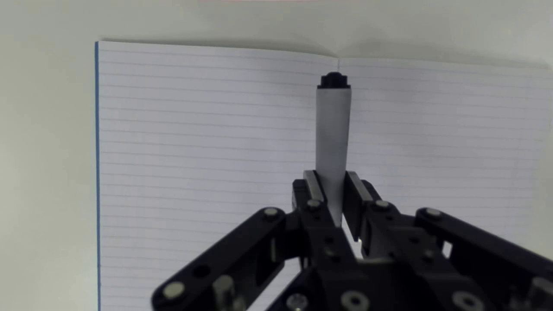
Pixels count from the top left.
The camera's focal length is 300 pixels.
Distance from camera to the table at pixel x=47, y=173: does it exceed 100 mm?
yes
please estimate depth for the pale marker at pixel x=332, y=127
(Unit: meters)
0.148 m
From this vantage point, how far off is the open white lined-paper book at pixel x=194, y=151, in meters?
0.220 m
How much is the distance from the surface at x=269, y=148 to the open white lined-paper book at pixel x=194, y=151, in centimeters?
5.6 cm
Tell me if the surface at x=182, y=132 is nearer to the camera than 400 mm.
yes
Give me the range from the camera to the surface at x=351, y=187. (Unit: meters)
0.152 m
